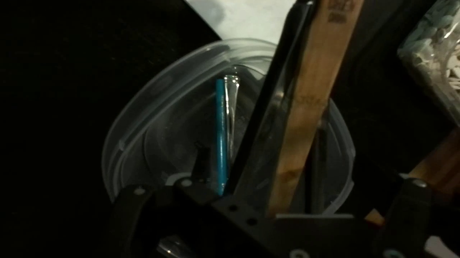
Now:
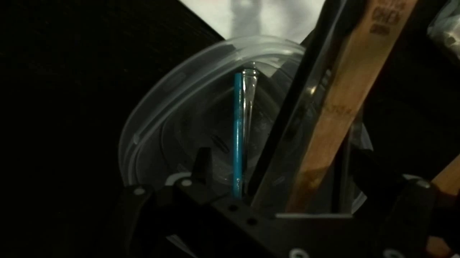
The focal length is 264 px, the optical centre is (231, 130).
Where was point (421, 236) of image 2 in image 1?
on the gripper
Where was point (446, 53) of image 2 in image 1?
[412, 73]
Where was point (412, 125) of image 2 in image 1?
[380, 137]
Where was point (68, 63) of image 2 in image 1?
[51, 44]
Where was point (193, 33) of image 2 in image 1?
[189, 28]
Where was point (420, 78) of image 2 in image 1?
[389, 93]
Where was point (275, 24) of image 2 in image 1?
[268, 29]
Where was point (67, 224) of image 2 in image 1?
[24, 226]
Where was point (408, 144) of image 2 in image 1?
[376, 154]
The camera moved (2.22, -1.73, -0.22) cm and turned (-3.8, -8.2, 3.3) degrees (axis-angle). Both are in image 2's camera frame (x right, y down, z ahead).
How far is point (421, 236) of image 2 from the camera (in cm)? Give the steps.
Match in image 1: it moves with the camera, so can't triangulate
Depth: about 7.8 cm
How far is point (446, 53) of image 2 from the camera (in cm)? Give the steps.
Match in image 1: (412, 73)
Lens distortion: small
Without the rotation = (412, 73) rotated by (3.8, 8.2, -3.3) degrees = (474, 33)
Shift in x = 474 - 446 = 28 px
Pixels from centre = 474 - 231 = 243 px
Depth = (focal length * move right - pixels from centre * move ahead) / shift = (264 * 2.22 - 243 * (-0.22)) / 28 = (586.08 - (-53.46)) / 28 = 639.54 / 28 = 22.8 cm
